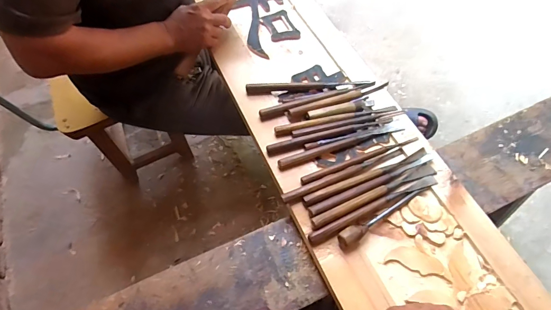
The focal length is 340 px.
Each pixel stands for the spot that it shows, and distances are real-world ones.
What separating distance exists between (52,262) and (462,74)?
1.84 m

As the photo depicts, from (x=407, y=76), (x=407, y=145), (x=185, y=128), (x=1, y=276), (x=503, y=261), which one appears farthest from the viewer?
(x=407, y=76)

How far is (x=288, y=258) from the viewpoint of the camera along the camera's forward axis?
1.935ft

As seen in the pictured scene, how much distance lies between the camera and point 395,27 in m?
1.61

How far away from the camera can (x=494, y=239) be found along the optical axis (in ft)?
1.85

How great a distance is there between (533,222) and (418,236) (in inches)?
32.91

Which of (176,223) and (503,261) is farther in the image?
(176,223)

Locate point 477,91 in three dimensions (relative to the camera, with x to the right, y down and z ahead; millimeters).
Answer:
(929, -290, 1568)

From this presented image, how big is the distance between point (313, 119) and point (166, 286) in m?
0.40

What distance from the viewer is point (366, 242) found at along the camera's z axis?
0.57 m

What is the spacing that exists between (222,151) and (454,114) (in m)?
0.92

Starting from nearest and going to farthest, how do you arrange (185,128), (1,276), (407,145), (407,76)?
(407,145) < (185,128) < (1,276) < (407,76)

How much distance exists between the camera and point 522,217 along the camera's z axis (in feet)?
3.78

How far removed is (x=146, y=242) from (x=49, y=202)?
1.371 feet

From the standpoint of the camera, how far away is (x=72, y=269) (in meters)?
1.13

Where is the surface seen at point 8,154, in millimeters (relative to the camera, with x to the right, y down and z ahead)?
(-1100, -1, 1409)

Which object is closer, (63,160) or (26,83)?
(63,160)

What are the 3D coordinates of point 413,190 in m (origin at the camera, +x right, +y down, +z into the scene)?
(0.246, 0.063, 0.608)

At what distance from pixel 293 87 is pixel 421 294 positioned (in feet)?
1.49

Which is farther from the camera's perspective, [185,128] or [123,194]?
[123,194]

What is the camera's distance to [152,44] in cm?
67.2

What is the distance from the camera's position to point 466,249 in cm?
56.2

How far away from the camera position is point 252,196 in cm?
123.8
